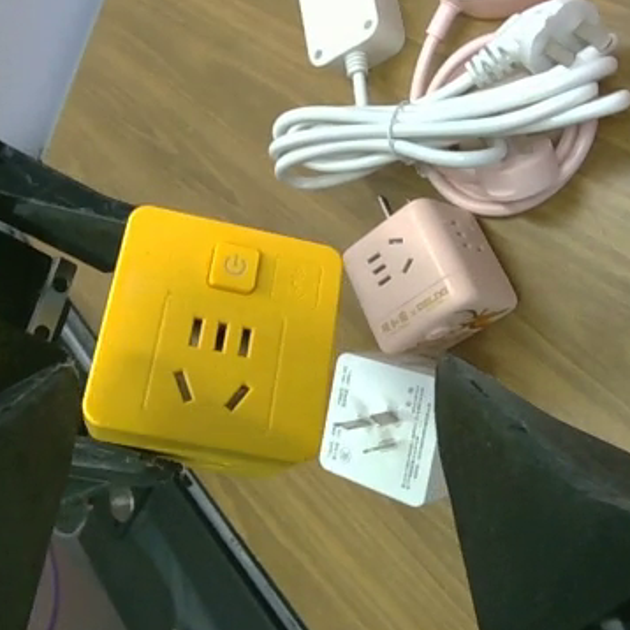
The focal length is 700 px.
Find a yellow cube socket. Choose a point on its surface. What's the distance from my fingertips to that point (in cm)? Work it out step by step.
Where the fingertips would meet: pixel (255, 375), depth ≈ 14.9 cm
Yellow cube socket: pixel (212, 363), depth ≈ 17.1 cm
Ahead = object depth - fingertip depth = 17.1 - 14.9 = 2.2 cm
Right of the fingertips ≈ -1.1 cm
Down from the fingertips ≈ 0.0 cm
Distance = √(ahead² + right² + down²) = √(2.2² + (-1.1)² + 0.0²) = 2.5 cm
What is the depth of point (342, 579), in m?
0.406
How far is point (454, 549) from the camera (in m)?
0.359
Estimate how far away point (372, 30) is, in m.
0.381
